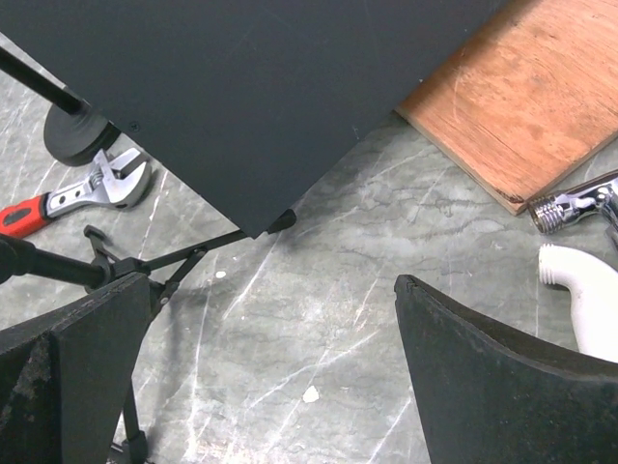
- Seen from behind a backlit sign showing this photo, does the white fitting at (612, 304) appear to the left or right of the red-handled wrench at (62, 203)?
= left
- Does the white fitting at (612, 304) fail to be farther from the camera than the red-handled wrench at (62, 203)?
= yes
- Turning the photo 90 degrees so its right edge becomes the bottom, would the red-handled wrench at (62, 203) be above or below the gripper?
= above
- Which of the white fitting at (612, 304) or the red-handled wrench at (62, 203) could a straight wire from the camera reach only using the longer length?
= the red-handled wrench
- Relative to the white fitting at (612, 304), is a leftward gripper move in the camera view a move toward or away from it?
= away from
